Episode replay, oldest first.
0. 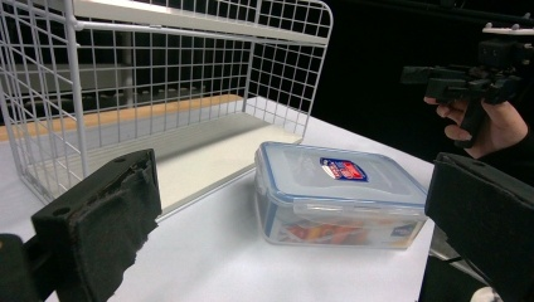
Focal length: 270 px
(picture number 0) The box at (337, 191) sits 0.277 m from the camera.
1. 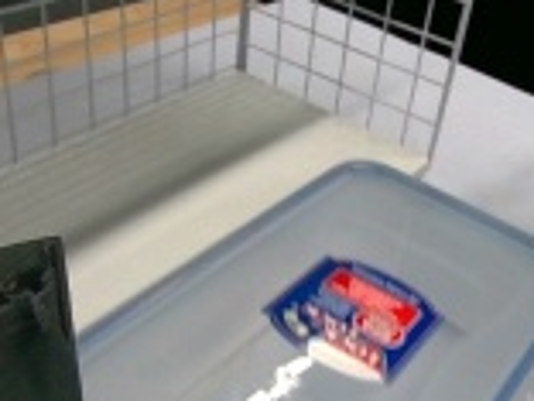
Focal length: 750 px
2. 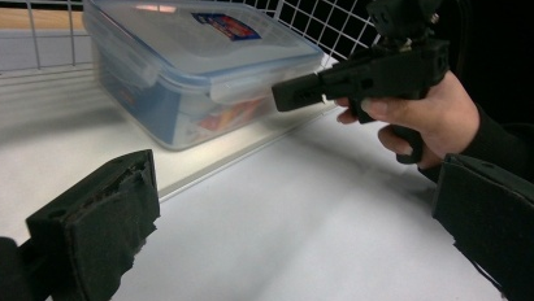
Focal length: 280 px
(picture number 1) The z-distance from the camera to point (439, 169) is 0.474 m.
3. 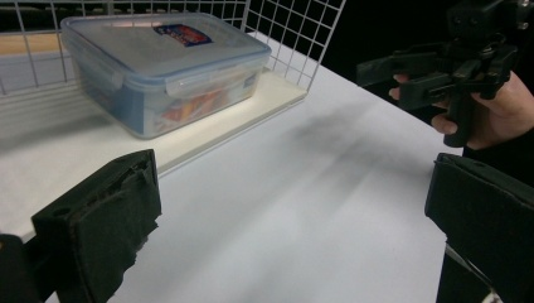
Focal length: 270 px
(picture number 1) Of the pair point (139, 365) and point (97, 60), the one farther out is point (97, 60).
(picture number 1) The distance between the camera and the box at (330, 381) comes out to 0.231 m.
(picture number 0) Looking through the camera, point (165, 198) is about 0.301 m away.
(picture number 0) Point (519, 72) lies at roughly 0.348 m from the camera.
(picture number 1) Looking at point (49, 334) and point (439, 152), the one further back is point (439, 152).
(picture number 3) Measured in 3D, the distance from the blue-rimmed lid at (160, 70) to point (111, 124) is 0.081 m.
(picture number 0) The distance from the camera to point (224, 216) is 0.313 m.
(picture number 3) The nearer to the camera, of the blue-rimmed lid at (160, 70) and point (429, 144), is the blue-rimmed lid at (160, 70).
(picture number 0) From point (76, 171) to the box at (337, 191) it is 0.292 m.
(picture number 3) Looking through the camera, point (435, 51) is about 0.296 m away.
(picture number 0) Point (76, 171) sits 0.309 m from the camera.
